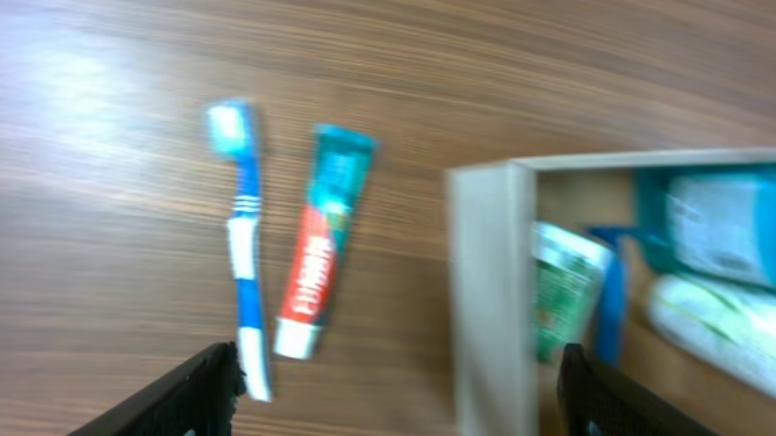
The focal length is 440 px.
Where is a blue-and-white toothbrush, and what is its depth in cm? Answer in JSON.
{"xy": [233, 125], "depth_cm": 27.7}
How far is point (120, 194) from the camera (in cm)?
26.9
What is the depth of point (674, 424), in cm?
6.1
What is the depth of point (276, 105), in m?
0.284
